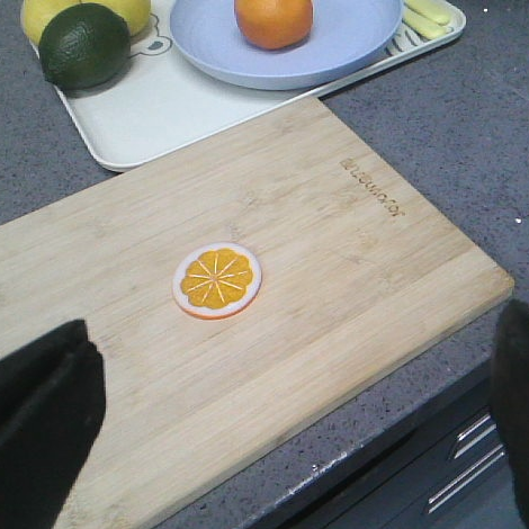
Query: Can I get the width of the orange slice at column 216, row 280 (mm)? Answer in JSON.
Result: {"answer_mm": 56}
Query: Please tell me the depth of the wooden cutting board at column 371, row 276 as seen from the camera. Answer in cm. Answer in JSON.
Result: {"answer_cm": 35.6}
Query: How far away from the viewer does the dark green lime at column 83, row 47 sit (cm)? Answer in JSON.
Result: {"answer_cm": 48.0}
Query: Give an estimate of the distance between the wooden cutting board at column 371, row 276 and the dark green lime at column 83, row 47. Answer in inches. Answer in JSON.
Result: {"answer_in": 12.9}
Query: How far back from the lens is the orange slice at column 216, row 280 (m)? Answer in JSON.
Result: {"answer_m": 0.355}
